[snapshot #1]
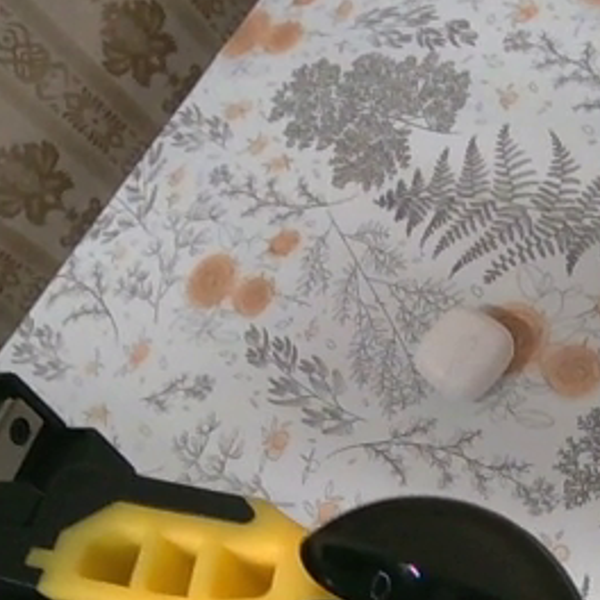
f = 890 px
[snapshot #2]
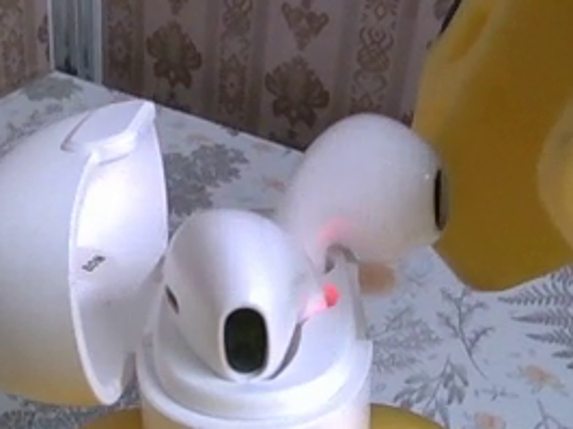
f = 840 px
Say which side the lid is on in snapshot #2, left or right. Left.
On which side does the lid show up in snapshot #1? Right.
